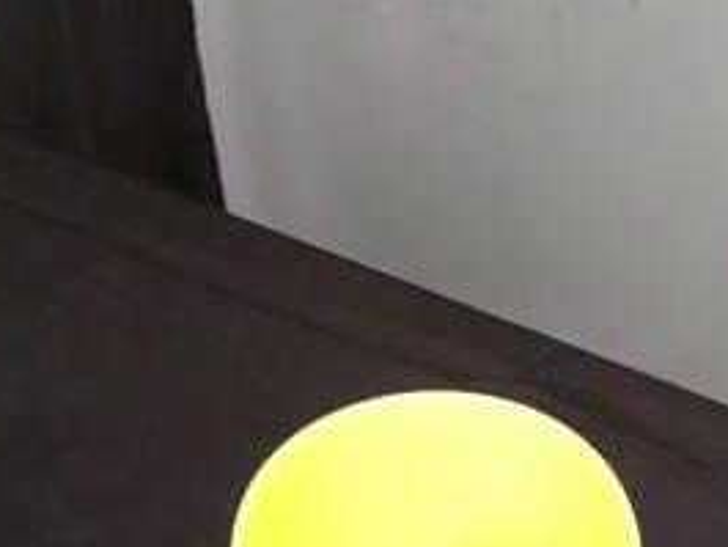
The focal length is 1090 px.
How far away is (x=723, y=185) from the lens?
25.90 inches

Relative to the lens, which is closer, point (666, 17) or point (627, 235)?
point (666, 17)

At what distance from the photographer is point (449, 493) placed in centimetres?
17.3

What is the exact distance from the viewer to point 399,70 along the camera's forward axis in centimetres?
79.8

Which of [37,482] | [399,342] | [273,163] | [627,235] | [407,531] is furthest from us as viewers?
[273,163]

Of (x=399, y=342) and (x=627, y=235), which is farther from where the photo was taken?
(x=627, y=235)

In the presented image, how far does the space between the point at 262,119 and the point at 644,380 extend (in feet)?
1.904

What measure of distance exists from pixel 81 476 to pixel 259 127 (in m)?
0.586

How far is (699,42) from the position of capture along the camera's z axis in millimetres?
629

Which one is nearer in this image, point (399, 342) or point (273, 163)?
point (399, 342)

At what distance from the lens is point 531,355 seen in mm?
428

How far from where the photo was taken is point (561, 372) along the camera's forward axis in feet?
1.371

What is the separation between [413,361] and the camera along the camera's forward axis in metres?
0.432

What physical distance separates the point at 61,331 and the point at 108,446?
86 millimetres

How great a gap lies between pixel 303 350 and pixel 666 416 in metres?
0.147

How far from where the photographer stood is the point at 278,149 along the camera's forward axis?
0.934 meters

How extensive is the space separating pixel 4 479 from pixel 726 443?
0.847ft

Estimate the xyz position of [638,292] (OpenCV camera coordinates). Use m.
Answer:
(0.187, 0.014, 0.737)

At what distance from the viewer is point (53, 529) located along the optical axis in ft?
1.196

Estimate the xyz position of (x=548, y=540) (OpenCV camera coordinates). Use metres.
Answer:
(0.029, 0.042, 0.169)

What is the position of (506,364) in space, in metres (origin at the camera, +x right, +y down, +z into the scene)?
(0.056, 0.036, 0.425)

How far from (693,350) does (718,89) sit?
0.184 meters

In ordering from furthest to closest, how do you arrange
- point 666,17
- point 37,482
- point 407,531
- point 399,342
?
point 666,17, point 399,342, point 37,482, point 407,531
